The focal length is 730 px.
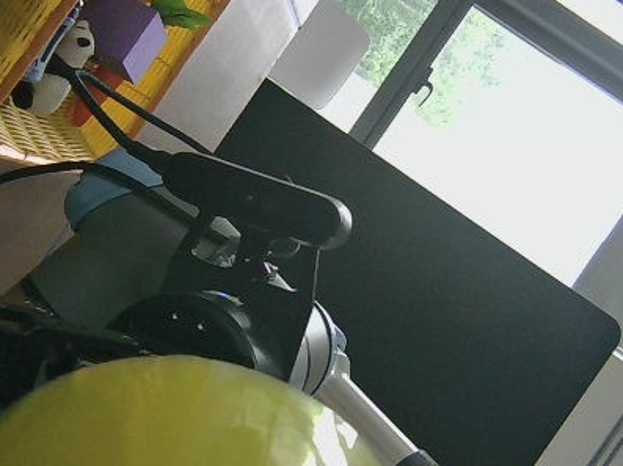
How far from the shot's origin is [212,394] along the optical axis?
5.04 inches

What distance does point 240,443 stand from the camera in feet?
0.38

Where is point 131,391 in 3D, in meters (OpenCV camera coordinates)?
(-0.030, 0.027, 0.125)

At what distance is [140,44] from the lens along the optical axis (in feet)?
2.31

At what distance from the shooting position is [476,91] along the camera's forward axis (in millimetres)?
2787

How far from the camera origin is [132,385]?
12.6cm

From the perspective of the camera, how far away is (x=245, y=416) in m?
0.12

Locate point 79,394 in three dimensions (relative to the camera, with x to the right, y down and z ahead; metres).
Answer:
(-0.039, 0.027, 0.124)

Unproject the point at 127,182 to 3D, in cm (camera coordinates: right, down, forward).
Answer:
(-12.6, -3.5, 50.7)

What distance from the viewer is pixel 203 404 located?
0.408ft

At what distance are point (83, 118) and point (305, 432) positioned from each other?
73.5 cm

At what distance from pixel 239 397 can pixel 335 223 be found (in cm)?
22.7

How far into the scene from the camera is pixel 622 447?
4.264 feet

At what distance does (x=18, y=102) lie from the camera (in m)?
0.65
